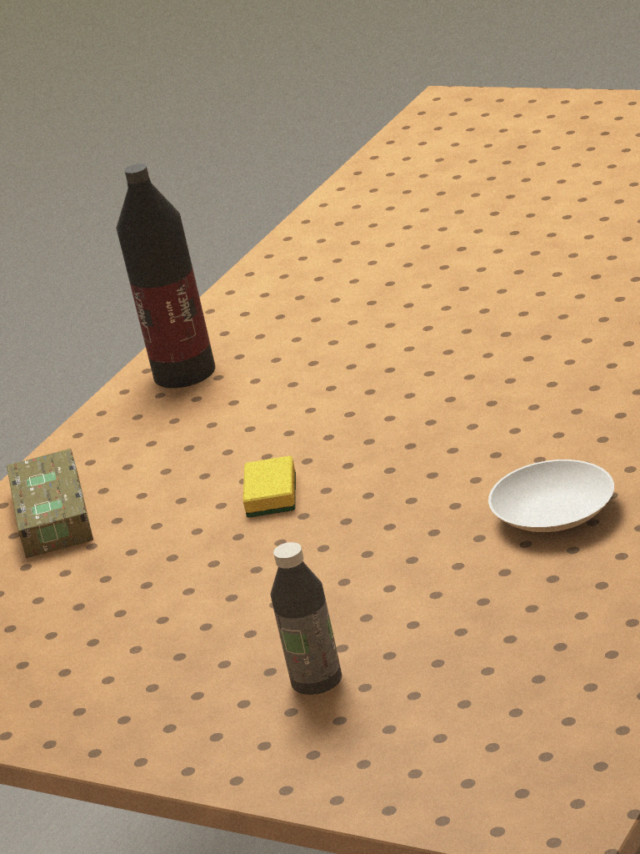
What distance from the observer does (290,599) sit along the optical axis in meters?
2.43

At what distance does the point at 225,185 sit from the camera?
5.45 metres

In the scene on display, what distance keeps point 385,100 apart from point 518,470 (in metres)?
3.11

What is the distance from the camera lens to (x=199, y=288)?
4.98 meters

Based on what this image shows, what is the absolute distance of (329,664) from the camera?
8.113 ft

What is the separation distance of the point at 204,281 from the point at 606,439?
2277 mm

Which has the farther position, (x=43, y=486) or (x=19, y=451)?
(x=19, y=451)

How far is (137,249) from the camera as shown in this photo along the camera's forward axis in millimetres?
3068

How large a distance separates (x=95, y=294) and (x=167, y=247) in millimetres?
2000

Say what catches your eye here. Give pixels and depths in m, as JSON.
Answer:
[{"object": "box", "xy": [48, 503], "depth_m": 2.870}, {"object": "bowl", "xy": [551, 494], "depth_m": 2.739}]

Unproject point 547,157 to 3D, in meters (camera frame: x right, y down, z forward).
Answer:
(0.358, -0.424, 3.622)

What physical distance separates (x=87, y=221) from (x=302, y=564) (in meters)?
3.10

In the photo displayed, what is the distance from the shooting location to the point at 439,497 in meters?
2.79

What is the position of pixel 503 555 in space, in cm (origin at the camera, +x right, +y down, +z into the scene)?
(21.1, 14.8, 265.1)

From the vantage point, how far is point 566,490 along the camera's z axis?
273.9cm

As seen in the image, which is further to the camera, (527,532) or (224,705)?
(527,532)

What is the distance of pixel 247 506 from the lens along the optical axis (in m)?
2.82

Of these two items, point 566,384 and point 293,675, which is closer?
point 293,675
